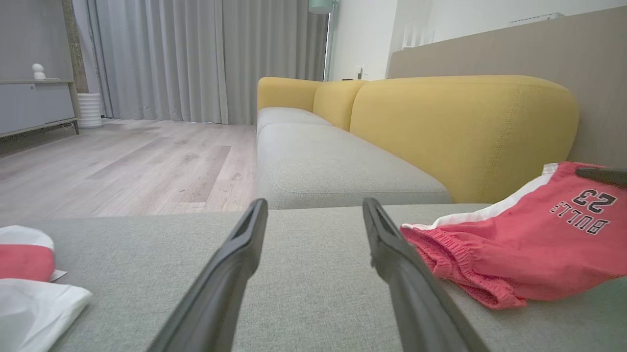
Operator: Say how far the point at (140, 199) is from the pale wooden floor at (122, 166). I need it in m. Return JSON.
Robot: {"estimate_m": 0.59}
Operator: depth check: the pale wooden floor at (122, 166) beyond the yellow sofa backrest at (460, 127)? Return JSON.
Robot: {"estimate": true}
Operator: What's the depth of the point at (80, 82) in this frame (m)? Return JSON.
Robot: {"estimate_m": 2.35}
